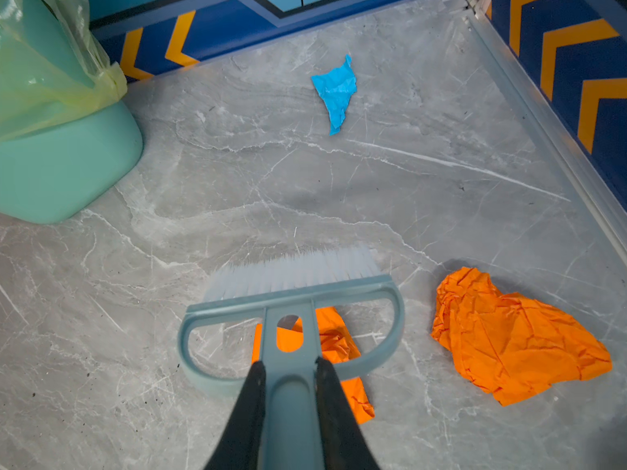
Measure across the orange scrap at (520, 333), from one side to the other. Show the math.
Actual span ≈ 8.2 cm
Edges: (481, 388), (542, 303)
Apparent span = √((542 − 481)² + (388 − 303)²) = 105 px
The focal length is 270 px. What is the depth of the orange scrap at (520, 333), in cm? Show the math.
Distance = focal length × actual span ÷ apparent span = 270 × 8.2 ÷ 105 = 21.1 cm
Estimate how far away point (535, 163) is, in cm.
29.3
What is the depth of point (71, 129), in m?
0.288
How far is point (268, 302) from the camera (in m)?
0.116
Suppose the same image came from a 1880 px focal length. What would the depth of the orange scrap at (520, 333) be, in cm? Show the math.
Distance = focal length × actual span ÷ apparent span = 1880 × 8.2 ÷ 105 = 146.8 cm
